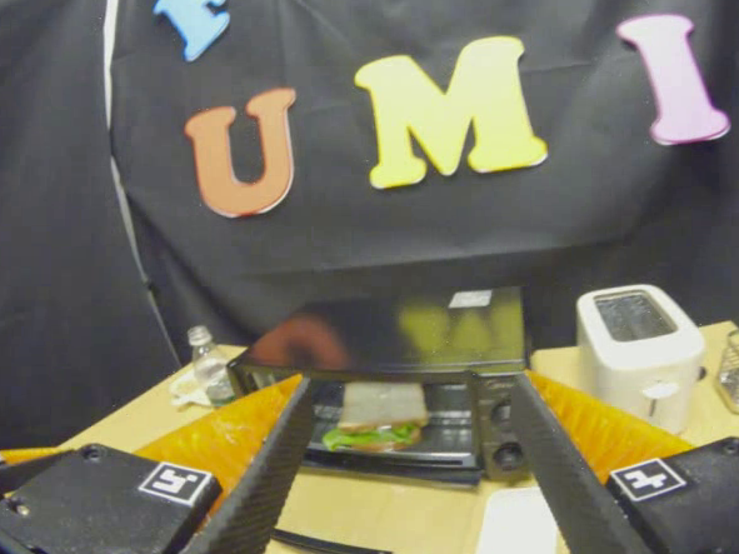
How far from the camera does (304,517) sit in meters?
0.381

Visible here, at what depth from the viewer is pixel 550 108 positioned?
61.6 centimetres

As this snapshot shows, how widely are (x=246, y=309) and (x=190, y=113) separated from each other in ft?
1.948

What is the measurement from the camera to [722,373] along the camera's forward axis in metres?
0.387

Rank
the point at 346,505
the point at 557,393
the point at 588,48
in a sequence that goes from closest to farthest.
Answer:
the point at 557,393
the point at 346,505
the point at 588,48

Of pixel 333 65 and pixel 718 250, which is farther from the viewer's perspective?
pixel 333 65

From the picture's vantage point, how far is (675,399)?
1.085ft

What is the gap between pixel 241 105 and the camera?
83.2 cm

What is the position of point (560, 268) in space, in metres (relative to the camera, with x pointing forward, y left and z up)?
(0.697, -0.359, 0.010)

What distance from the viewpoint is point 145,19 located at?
0.838m

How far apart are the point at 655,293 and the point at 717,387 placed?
0.686 feet

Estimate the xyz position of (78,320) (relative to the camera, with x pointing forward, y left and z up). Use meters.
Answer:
(0.901, 0.813, -0.171)

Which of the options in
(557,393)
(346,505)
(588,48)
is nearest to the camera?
(557,393)

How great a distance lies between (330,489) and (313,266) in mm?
564

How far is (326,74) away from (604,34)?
0.582 meters

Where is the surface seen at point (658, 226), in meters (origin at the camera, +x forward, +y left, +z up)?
(0.602, -0.536, 0.087)

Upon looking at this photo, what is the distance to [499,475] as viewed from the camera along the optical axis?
1.232ft

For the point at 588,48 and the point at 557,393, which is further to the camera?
the point at 588,48

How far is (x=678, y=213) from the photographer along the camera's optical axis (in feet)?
1.899

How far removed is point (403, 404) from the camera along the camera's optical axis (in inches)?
19.20

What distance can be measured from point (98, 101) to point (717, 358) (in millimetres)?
1666

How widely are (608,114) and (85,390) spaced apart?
5.007ft
